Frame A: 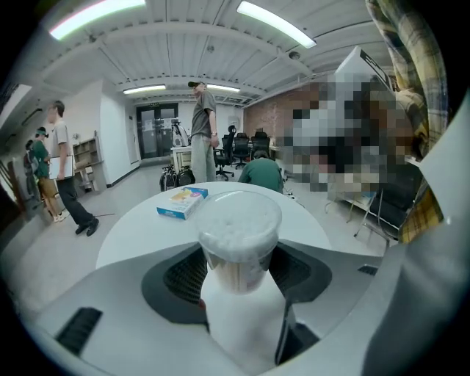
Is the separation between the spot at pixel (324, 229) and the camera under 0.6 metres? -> No.
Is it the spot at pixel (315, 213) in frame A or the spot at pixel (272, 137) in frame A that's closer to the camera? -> The spot at pixel (315, 213) in frame A.
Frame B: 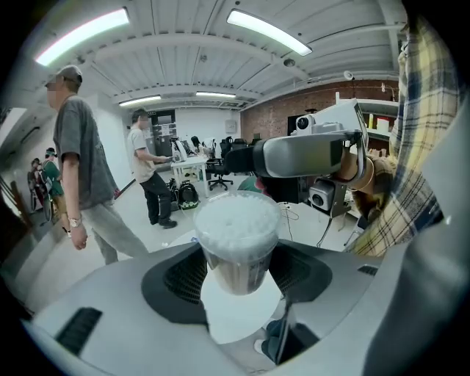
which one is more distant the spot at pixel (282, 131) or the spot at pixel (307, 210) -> The spot at pixel (282, 131).
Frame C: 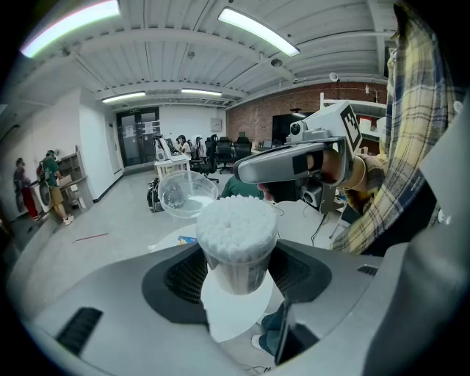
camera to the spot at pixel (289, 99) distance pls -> Approximately 2.27 metres.
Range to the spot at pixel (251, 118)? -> Approximately 3.58 metres.
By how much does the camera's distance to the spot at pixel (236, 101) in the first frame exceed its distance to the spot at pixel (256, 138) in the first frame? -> Approximately 1.35 metres.
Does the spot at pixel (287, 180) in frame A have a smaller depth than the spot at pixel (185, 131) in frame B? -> Yes.
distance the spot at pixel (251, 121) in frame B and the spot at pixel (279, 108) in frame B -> Approximately 1.56 metres.
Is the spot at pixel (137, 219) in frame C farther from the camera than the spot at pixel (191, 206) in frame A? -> Yes.
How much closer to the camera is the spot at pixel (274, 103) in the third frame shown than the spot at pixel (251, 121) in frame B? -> 1.56 metres.
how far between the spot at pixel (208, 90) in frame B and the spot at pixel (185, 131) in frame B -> Approximately 2.22 metres.
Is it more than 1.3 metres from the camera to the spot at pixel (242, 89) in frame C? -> Yes.
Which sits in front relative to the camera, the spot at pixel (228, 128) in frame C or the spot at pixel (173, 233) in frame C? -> The spot at pixel (173, 233) in frame C.
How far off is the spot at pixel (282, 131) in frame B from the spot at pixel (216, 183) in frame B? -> Approximately 2.51 metres.
